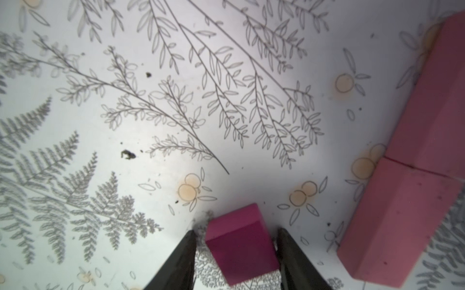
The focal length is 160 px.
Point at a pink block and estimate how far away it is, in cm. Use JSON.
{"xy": [238, 240], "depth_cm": 8.1}
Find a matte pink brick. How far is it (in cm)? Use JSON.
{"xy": [427, 145], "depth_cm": 7.1}
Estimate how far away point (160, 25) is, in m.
0.072
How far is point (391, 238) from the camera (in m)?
0.082
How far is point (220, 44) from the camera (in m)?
0.073
